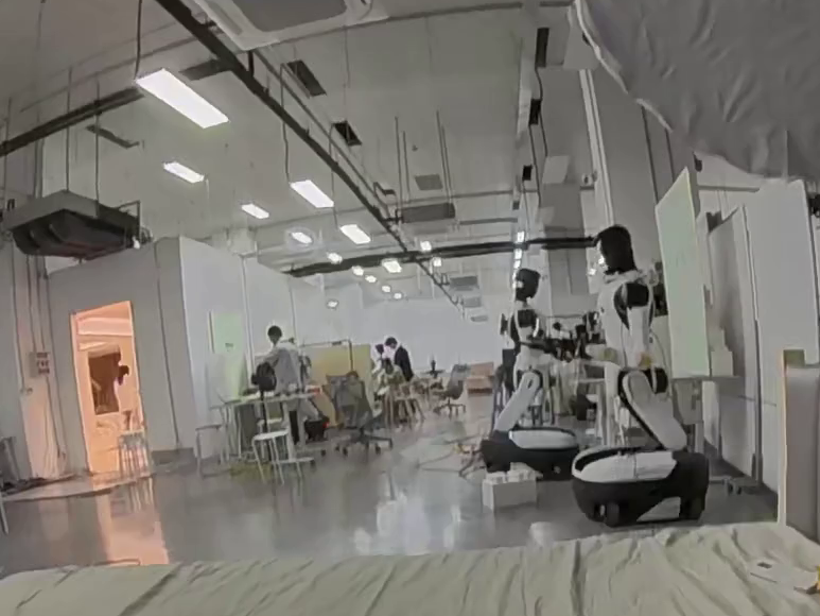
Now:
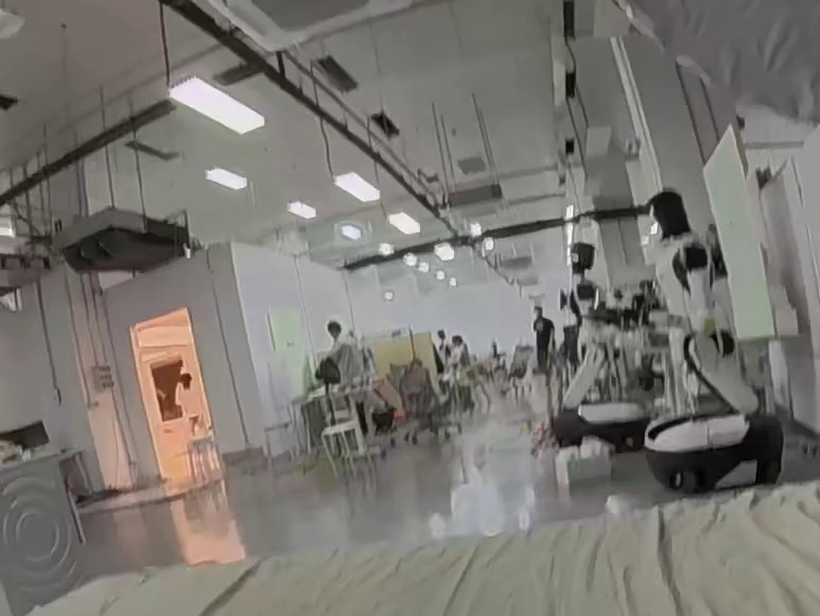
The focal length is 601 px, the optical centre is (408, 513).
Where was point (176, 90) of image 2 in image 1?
[144, 79]
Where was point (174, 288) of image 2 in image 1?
[119, 278]
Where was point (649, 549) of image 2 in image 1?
[563, 581]
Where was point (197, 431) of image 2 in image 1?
[129, 426]
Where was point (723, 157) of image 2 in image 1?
[677, 197]
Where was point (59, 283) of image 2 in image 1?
[5, 262]
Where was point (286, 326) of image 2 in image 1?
[227, 327]
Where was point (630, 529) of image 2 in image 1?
[546, 560]
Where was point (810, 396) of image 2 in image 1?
[740, 437]
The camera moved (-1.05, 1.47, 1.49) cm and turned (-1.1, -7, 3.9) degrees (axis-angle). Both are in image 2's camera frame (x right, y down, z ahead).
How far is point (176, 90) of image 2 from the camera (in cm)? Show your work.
In image 1: (144, 79)
Lens distortion: too large to triangulate
Estimated depth ≈ 363.8 cm
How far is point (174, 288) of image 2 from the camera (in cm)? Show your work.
In image 1: (119, 278)
Lens distortion: too large to triangulate
Estimated depth ≈ 736.1 cm
